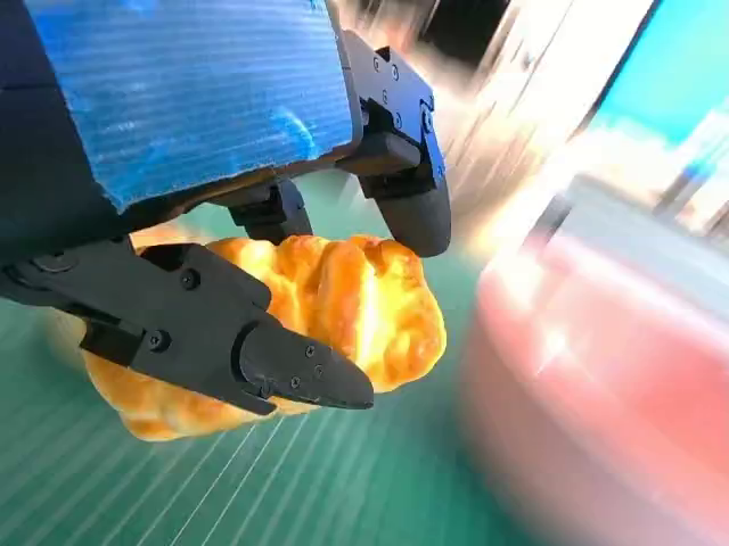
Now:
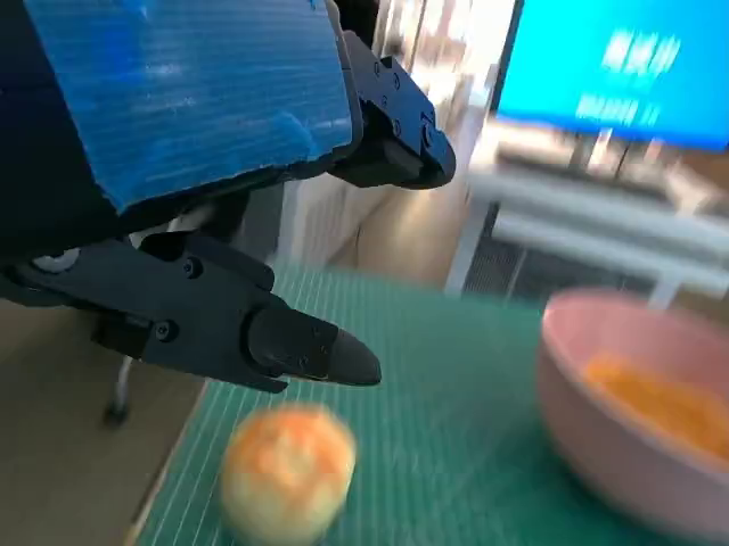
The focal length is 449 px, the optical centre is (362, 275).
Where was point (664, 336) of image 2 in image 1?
[648, 347]
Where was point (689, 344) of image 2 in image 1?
[676, 364]
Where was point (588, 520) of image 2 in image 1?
[462, 502]
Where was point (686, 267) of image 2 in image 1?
out of view
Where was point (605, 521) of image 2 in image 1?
[483, 513]
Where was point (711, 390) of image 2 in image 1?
[683, 423]
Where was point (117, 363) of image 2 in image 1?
hidden
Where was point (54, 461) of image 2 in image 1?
out of view
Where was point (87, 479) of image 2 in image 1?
out of view
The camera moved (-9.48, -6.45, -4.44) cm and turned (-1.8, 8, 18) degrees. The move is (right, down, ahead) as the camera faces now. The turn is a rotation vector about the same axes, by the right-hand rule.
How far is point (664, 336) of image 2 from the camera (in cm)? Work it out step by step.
In image 1: (648, 347)
Lens distortion: small
Without the rotation = (648, 347) rotated by (1.8, -8, -18) degrees = (572, 253)
Parallax in x = 572 - 664 = -92 px
Pixels from centre = 572 - 362 = 210 px
Depth = (focal length * move right - pixels from centre * move ahead) / parallax = (449 * (-9.48) - 210 * (-4.44)) / (-92) = (-4256.52 - (-932.4)) / (-92) = -3324.12 / (-92) = 36.1 cm
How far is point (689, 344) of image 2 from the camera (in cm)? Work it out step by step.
In image 1: (676, 364)
Lens distortion: small
Without the rotation = (676, 364) rotated by (1.8, -8, -18) degrees = (599, 260)
Parallax in x = 599 - 689 = -90 px
Pixels from centre = 599 - 362 = 237 px
Depth = (focal length * move right - pixels from centre * move ahead) / parallax = (449 * (-9.48) - 237 * (-4.44)) / (-90) = (-4256.52 - (-1052.28)) / (-90) = -3204.24 / (-90) = 35.6 cm
